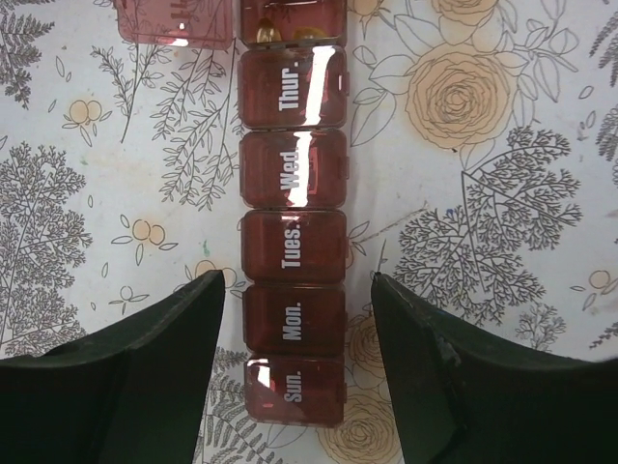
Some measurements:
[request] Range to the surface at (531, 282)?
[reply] The depth is 15.0 cm.
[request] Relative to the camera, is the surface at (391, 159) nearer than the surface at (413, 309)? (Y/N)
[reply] N
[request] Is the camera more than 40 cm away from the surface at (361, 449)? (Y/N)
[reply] N
